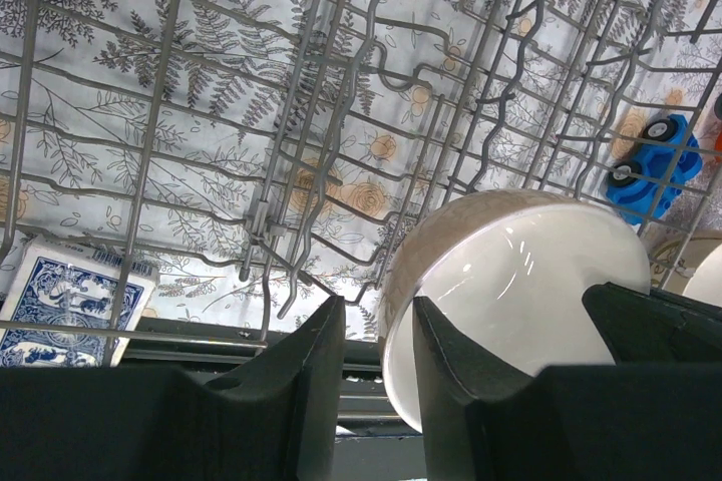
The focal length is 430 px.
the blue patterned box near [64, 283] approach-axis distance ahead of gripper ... 5.7 cm
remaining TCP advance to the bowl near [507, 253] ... 3.9 cm
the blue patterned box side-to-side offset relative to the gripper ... Left 18.1 cm
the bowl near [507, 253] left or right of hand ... Right
